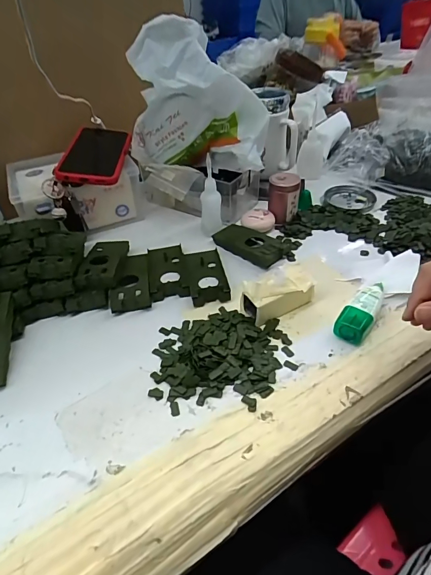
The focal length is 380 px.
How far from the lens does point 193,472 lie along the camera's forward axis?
29.7 centimetres

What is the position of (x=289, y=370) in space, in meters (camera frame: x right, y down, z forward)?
(0.072, 0.082, 0.373)

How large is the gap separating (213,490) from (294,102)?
73.7 cm

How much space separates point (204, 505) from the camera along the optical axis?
281 mm

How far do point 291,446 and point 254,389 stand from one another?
6.1 centimetres

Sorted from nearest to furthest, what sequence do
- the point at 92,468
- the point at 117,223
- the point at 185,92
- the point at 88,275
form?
the point at 92,468 < the point at 88,275 < the point at 185,92 < the point at 117,223

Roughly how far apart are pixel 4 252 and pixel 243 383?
0.993 feet

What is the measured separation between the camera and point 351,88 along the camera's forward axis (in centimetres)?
76.7

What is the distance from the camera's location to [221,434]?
0.324m

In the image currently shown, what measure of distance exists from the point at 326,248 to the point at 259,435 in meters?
0.292

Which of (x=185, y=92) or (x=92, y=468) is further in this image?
(x=185, y=92)

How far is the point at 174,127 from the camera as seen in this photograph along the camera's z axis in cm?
54.5

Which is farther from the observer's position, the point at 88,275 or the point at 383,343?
the point at 88,275

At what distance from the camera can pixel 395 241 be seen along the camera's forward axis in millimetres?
517

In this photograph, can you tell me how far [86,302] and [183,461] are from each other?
0.224 meters

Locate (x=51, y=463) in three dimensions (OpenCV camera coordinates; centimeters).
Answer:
(-13.6, 14.7, 31.7)

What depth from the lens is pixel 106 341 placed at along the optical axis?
1.363 ft

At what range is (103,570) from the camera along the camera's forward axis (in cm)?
25.5

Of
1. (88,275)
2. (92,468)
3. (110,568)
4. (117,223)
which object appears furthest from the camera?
(117,223)

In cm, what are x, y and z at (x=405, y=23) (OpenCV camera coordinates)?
(55.5, -77.3, 111.4)

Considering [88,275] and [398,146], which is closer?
[88,275]

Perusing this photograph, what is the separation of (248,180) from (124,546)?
45.9cm

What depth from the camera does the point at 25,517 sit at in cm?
28.8
